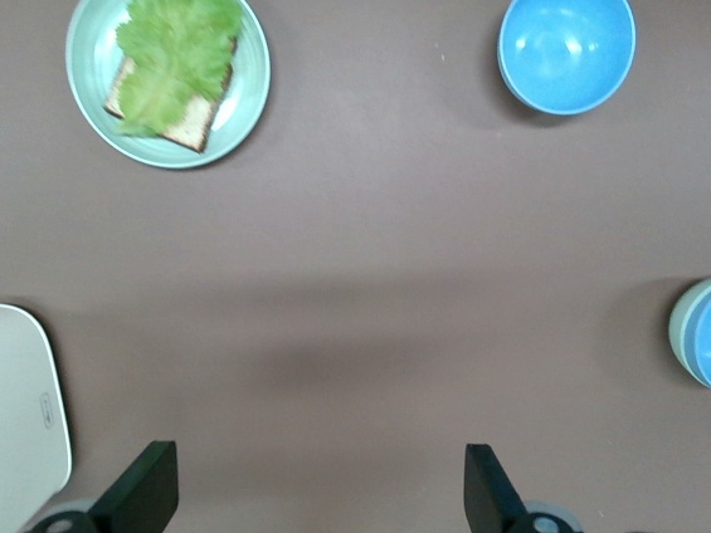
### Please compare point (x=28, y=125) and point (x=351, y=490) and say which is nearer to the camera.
The closer one is point (x=28, y=125).

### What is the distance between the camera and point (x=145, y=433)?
The depth is 57.0 cm.

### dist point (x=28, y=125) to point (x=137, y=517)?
They're about 53.0 cm apart.

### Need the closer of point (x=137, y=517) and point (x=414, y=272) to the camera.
It looks like point (x=137, y=517) is nearer.

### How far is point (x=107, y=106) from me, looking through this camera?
Roughly 49.5 cm.

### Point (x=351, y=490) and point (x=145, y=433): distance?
The distance is about 25.7 cm.

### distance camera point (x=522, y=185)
It's about 54.4 cm away.

